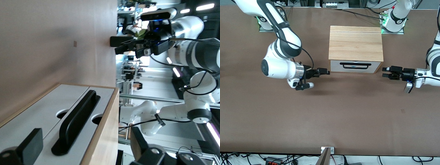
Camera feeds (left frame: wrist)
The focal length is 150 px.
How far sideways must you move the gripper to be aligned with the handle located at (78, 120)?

left by 26mm

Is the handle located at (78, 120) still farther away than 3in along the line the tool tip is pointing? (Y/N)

Y

